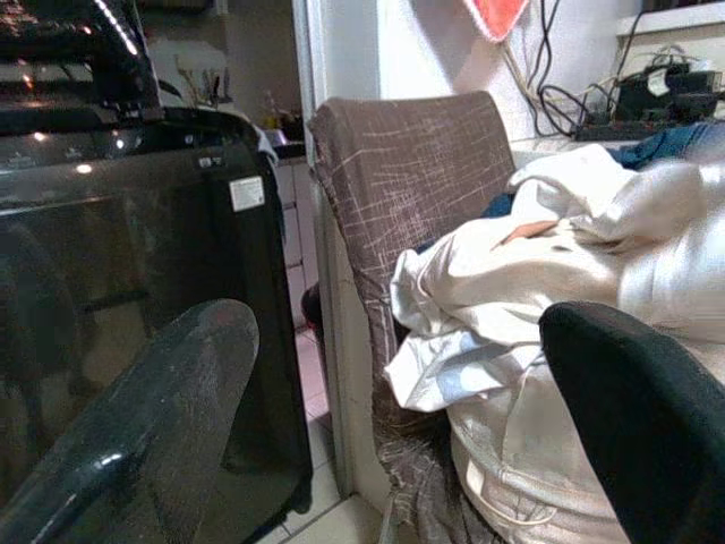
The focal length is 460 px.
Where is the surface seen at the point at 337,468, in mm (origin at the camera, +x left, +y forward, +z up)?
(63, 1096, -470)

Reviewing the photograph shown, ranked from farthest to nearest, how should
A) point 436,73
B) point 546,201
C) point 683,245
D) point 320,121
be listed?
1. point 436,73
2. point 320,121
3. point 546,201
4. point 683,245

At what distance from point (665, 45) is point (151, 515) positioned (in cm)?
130.4

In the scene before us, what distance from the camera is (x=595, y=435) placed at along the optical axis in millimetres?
83

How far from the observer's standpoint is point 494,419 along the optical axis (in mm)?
464

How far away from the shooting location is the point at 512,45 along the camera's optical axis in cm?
84.2

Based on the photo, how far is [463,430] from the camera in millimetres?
507

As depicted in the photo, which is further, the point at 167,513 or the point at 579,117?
the point at 579,117

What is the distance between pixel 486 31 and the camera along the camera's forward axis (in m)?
0.649

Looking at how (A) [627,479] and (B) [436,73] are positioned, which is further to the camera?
(B) [436,73]

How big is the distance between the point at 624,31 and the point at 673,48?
11.4 cm

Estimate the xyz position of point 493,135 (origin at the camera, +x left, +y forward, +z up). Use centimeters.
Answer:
(-21.2, 75.7, 22.1)

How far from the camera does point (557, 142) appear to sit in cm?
88.6

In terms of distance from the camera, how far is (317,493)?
1086mm

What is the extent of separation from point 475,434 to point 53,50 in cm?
97.6

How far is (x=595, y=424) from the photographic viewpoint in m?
0.083

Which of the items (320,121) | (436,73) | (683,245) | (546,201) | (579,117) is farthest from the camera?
(579,117)

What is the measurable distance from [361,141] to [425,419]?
373 mm

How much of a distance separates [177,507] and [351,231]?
52.4cm

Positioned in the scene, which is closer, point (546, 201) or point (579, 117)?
point (546, 201)

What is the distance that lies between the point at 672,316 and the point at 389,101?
455 millimetres

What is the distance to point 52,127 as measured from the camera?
88.1 centimetres

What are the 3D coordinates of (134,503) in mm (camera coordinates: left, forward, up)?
(28, 57, -29)
